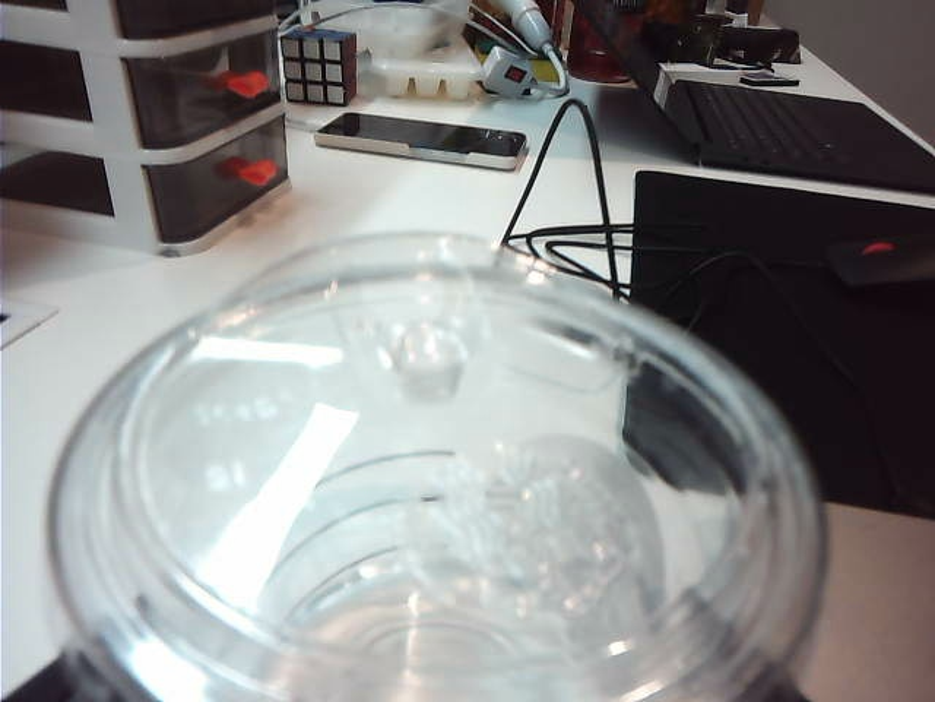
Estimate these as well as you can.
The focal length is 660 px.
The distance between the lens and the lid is 242 millimetres.
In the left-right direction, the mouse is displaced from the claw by 226 millimetres right.
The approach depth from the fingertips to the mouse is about 275 millimetres.
